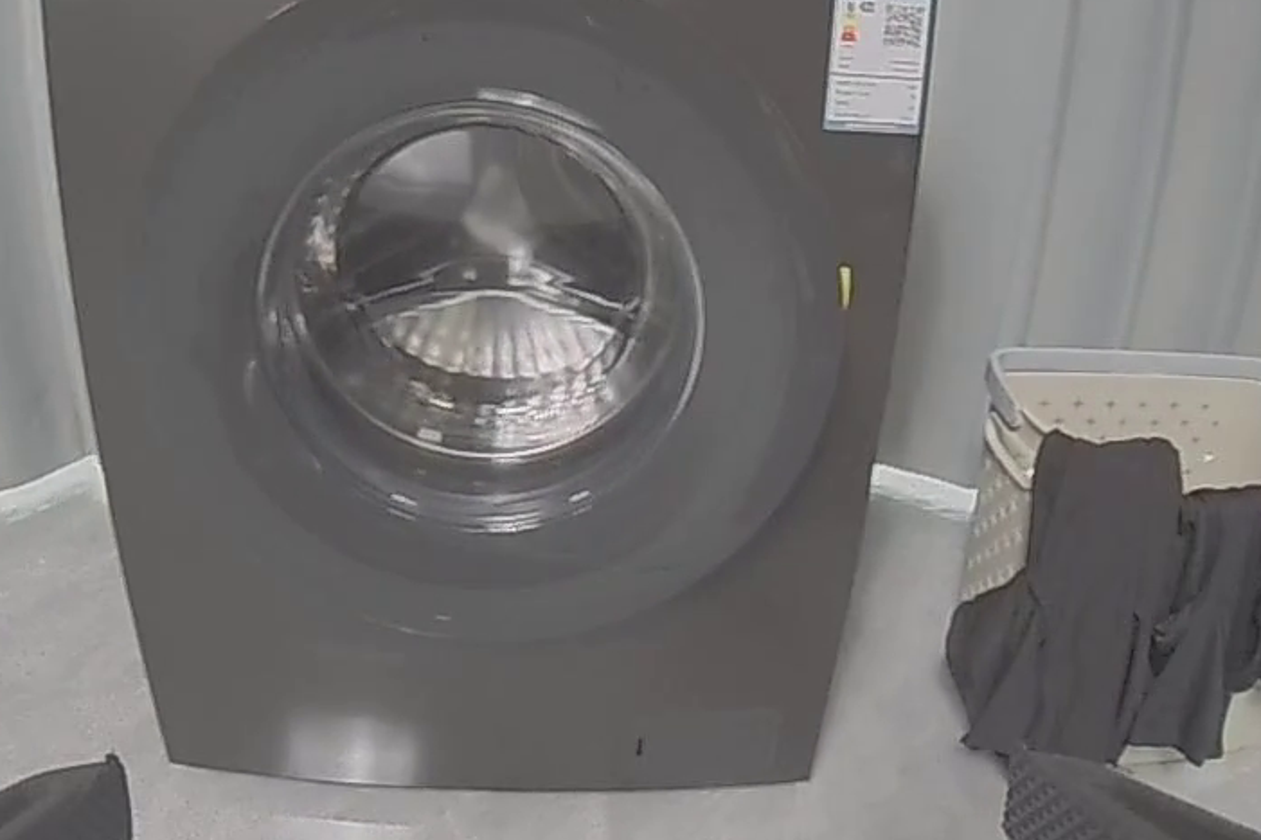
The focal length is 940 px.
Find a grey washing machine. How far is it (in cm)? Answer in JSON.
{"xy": [482, 89], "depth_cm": 57.1}
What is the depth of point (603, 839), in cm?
75.0
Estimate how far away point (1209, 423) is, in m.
0.908
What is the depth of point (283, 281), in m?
0.642
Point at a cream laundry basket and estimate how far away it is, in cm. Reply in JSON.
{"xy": [1251, 423], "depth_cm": 88.9}
